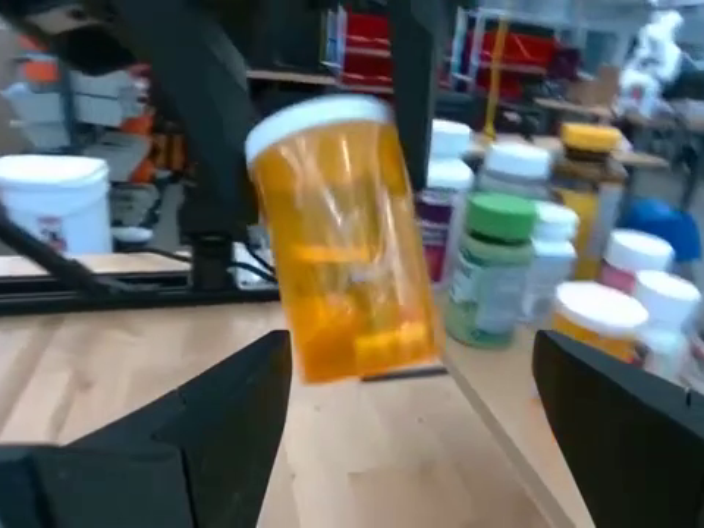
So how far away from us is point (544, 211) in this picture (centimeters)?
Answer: approx. 34.3 cm
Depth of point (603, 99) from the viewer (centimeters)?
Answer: approx. 330.0 cm
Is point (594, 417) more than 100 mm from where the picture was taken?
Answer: no
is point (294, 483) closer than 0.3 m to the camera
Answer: no
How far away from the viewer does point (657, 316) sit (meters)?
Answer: approx. 0.279 m
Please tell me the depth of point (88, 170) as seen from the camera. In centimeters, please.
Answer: approx. 209.3 cm
